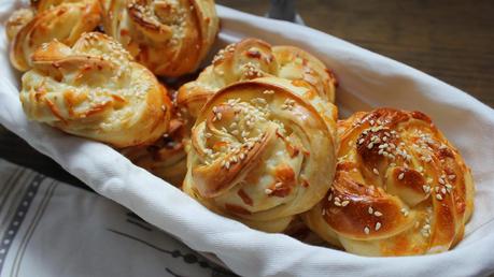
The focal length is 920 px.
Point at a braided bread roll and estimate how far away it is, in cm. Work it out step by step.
Position in the image: (394, 188)
Opposite edges: (312, 229), (459, 156)
Span in the image = √((459 - 312)² + (229 - 156)²) = 164 px
Real span ≈ 9.0 cm
Distance from the camera = focal length · real span / span in the image = 920 · 9.0 / 164 = 50.5 cm
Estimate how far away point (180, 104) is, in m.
0.58
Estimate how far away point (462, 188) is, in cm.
51.5
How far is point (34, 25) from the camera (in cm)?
60.0
